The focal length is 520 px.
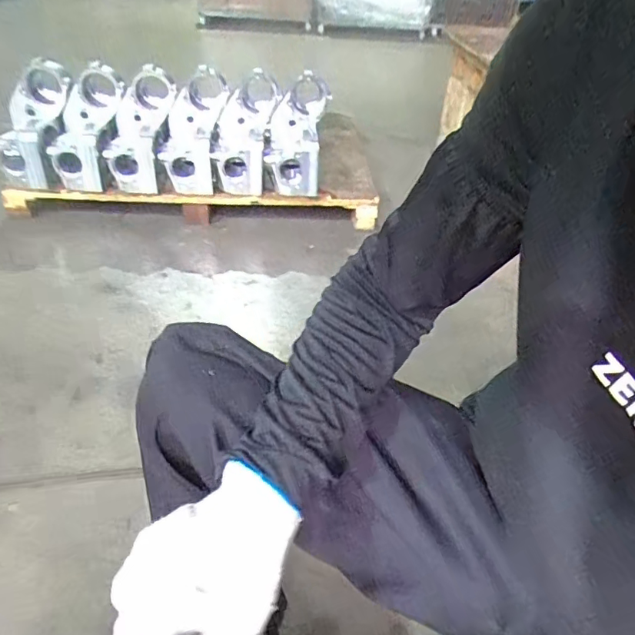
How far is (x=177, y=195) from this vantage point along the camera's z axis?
5.355 ft

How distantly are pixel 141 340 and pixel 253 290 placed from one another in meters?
0.336

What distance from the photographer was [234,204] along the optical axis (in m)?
1.644

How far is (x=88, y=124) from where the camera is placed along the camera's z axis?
1.614 metres

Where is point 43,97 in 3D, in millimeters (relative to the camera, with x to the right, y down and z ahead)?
(-945, -760, 1781)

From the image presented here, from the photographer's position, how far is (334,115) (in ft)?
7.315

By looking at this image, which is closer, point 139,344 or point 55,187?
point 139,344

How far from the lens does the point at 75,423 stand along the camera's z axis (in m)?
0.996

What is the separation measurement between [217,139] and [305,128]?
0.888ft

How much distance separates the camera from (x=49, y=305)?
1.300 meters

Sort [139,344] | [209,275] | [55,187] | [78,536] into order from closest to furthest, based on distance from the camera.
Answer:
1. [78,536]
2. [139,344]
3. [209,275]
4. [55,187]

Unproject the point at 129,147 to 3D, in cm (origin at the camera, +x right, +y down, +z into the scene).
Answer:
(-57.1, -51.5, 156.9)

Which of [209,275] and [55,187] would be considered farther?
[55,187]

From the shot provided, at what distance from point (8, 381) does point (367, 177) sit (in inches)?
45.98

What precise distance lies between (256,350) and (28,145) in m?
1.438

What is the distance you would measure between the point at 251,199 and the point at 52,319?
691mm

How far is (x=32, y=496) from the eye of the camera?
34.21 inches

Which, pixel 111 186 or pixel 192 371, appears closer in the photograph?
pixel 192 371

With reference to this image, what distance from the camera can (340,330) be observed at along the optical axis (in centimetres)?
39.6

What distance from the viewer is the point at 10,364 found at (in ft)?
3.678

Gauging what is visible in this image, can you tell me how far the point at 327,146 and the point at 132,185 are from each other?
76.6 cm

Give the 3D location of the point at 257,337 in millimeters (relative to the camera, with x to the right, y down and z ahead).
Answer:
(-150, 51, 1302)

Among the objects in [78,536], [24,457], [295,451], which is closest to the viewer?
[295,451]
